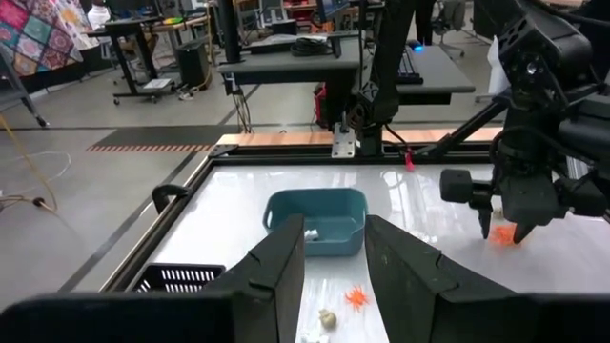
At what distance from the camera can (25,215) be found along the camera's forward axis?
83.41 inches

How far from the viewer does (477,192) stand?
43.0cm

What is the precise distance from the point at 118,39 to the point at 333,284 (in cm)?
449.2

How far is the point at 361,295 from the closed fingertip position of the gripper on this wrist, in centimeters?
32.7

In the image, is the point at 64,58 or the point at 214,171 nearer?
the point at 214,171

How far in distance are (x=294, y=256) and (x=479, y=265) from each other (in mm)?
436

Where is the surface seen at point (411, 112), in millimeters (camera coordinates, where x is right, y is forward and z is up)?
(949, 2826, 564)

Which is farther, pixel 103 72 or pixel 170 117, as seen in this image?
pixel 103 72

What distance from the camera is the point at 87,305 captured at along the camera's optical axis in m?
0.035

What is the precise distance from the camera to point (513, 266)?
1.369 feet

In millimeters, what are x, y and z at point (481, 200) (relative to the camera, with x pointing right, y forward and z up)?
(243, 428, -36)

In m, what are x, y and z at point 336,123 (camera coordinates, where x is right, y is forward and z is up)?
(0.076, 0.804, 0.133)

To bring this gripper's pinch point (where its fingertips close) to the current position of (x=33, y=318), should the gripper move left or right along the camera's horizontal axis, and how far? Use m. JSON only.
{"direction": "left", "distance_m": 0.042}

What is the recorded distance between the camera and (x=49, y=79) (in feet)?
15.567

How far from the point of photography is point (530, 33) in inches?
12.86

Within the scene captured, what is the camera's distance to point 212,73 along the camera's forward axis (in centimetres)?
462.6

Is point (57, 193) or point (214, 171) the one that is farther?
point (57, 193)

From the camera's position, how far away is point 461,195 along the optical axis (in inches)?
16.80

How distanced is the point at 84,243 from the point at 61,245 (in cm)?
14.1

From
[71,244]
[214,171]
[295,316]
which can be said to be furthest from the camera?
[71,244]

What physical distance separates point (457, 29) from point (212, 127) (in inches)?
156.84

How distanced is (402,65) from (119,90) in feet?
15.402

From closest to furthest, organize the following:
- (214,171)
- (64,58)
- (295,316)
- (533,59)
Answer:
(295,316) < (533,59) < (214,171) < (64,58)

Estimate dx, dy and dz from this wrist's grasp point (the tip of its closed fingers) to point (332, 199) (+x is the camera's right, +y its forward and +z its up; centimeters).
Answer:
(3.0, 40.4, -2.3)

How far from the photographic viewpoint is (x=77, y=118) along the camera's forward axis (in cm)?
370.5

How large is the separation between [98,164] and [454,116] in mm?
3143

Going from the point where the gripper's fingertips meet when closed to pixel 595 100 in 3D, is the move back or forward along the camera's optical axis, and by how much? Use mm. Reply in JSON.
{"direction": "forward", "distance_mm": 201}
